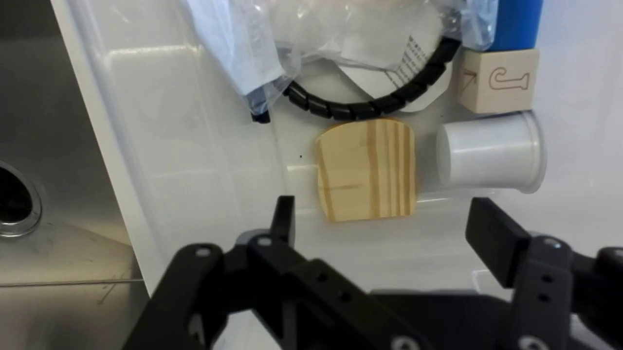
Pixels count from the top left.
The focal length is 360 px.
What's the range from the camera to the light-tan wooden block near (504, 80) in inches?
7.4 inches
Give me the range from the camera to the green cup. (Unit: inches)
Green cup not found
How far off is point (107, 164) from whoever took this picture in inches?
9.7 inches
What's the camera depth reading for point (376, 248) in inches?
10.8 inches
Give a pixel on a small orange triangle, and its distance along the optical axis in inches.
Can't see any small orange triangle
